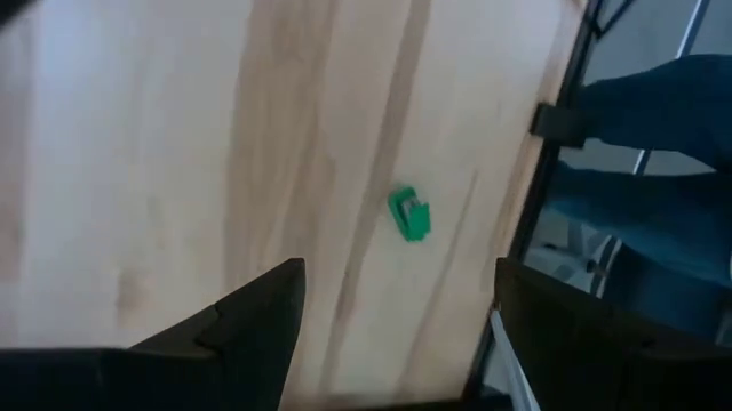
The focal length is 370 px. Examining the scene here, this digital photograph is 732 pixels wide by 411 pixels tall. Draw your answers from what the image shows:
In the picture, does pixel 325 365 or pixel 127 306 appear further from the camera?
pixel 325 365

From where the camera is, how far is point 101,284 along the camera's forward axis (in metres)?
0.20

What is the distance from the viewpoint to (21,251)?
7.30 inches

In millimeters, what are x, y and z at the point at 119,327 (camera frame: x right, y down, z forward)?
(-144, 69, 213)

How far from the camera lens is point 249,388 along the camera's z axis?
69 mm

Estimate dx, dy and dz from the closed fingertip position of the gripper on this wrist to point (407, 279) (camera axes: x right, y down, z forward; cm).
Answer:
(2.0, 3.4, 17.2)

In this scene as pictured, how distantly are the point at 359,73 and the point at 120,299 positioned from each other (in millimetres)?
192

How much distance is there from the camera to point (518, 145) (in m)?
0.29

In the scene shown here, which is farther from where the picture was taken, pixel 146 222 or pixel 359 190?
pixel 359 190

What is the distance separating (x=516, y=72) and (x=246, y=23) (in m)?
0.19

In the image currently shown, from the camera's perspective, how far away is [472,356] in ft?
1.09

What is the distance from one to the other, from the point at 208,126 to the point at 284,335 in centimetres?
15.4

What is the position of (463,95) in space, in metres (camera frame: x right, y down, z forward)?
(0.066, -0.079, 0.258)

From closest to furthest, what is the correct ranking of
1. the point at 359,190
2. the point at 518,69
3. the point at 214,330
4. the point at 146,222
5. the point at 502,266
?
1. the point at 214,330
2. the point at 502,266
3. the point at 146,222
4. the point at 359,190
5. the point at 518,69

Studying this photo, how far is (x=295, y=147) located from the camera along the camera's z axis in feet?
0.73

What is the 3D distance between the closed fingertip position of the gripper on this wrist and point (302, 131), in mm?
140

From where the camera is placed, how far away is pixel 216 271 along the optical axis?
0.23m

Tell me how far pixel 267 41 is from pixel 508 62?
6.62 inches

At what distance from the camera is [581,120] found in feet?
0.97

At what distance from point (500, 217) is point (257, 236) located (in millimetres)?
190

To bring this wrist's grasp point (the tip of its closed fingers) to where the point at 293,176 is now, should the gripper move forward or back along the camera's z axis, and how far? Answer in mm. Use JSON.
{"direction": "forward", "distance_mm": 118}

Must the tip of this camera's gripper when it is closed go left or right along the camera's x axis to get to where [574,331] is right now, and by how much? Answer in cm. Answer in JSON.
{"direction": "right", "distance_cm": 3.0}

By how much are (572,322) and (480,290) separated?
0.830ft

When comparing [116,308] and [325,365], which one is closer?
[116,308]

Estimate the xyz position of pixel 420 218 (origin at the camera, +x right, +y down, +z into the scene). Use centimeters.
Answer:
(3.5, 0.6, 24.7)

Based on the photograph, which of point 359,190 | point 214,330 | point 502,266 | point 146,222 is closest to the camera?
point 214,330

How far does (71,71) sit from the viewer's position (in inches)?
6.85
